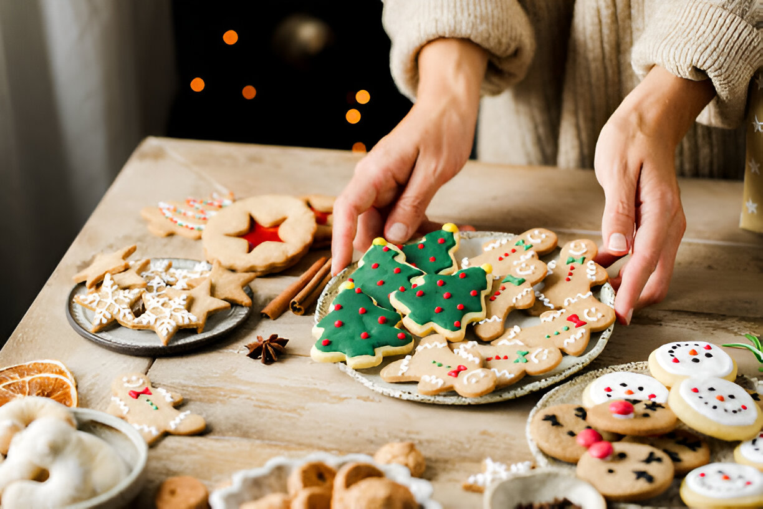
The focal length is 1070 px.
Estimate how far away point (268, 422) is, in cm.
75.4
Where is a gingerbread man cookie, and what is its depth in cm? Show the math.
Location: (443, 368)
Edge pixels: (385, 366), (494, 374)
Apparent size = sqrt((494 - 385)^2 + (374 - 366)^2) = 109 px
Physical size: about 7.8 cm
Depth = focal length * physical size / apparent size = 1070 * 7.8 / 109 = 76.6 cm
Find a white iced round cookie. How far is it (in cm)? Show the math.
Location: (691, 362)
Edge pixels: (649, 362), (735, 362)
Apparent size = 735 - 649 = 86 px
Physical size: about 6.0 cm
Depth = focal length * physical size / apparent size = 1070 * 6.0 / 86 = 74.7 cm
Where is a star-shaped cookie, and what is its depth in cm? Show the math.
Location: (105, 266)
Edge pixels: (75, 282), (136, 246)
Apparent size = sqrt((136 - 75)^2 + (282 - 246)^2) = 71 px
Physical size: about 5.8 cm
Depth = focal length * physical size / apparent size = 1070 * 5.8 / 71 = 87.4 cm
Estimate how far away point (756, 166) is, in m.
0.95
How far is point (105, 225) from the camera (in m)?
1.00
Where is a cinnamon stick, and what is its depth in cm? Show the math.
Location: (292, 290)
Edge pixels: (266, 317), (327, 256)
Apparent size = sqrt((327 - 266)^2 + (317 - 256)^2) = 86 px
Physical size: about 7.0 cm
Depth = focal length * physical size / apparent size = 1070 * 7.0 / 86 = 87.1 cm
